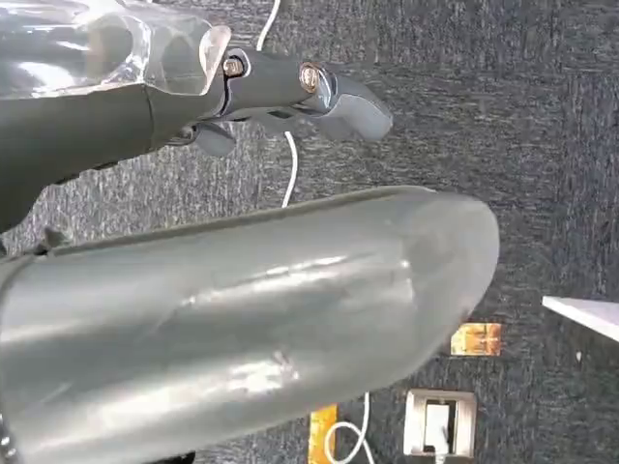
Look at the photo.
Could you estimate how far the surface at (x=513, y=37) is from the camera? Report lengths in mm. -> 723mm
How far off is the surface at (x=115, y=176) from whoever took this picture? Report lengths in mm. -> 694mm
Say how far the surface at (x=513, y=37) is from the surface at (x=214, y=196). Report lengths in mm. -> 580mm
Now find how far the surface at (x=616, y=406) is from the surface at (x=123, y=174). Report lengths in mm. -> 933mm
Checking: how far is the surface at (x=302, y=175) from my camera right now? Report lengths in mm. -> 708mm
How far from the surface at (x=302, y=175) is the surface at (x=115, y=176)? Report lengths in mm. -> 320mm
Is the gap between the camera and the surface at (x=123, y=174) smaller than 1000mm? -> yes
